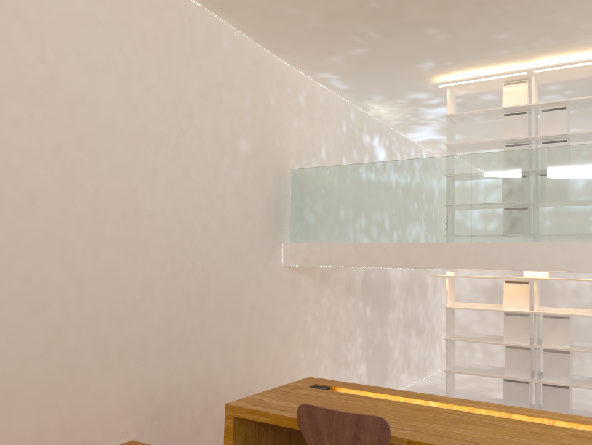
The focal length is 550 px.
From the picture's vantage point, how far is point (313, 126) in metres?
6.07

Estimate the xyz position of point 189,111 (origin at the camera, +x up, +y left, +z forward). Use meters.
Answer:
(0.88, 0.85, 4.37)

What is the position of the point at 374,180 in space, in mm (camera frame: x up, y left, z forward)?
(391, -739, 5135)

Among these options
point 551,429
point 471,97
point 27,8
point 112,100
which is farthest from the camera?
point 471,97

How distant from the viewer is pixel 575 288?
29.0 ft

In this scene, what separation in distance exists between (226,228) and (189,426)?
1.63 meters

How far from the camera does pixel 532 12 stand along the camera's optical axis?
14.4ft

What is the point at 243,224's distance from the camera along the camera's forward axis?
493 cm

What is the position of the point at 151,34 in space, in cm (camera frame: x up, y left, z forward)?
(138, 107, 403)

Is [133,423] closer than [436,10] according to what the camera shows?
Yes

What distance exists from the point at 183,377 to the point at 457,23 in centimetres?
367

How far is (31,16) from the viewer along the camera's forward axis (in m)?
3.22

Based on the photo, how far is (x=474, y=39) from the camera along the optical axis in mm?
4907

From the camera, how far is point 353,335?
6826 millimetres

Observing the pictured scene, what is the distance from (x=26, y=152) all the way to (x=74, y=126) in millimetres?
382

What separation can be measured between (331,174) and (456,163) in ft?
4.04

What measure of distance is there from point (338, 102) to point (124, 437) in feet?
14.5

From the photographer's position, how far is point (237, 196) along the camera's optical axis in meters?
4.87

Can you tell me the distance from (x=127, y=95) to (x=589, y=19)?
372 cm

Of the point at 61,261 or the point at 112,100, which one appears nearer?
the point at 61,261

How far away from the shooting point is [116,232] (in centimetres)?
372

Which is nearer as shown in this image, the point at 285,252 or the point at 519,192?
the point at 519,192

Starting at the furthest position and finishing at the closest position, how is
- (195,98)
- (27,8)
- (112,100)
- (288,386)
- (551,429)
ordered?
(195,98) > (112,100) > (27,8) > (288,386) > (551,429)
